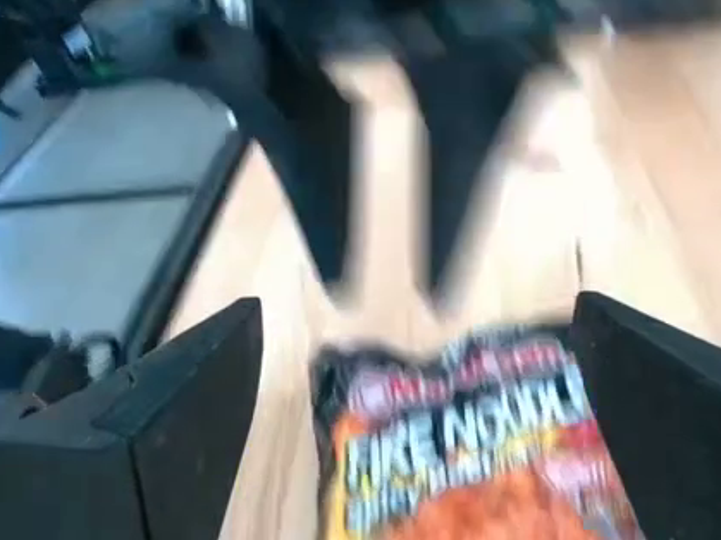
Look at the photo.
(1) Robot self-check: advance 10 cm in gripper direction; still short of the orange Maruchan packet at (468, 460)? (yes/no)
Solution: no
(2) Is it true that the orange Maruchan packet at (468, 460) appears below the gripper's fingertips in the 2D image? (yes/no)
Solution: Yes.
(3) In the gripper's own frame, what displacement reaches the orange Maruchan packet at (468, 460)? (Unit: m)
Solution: It's 0.028 m right, 0.090 m down and 0.061 m forward in the gripper's frame.
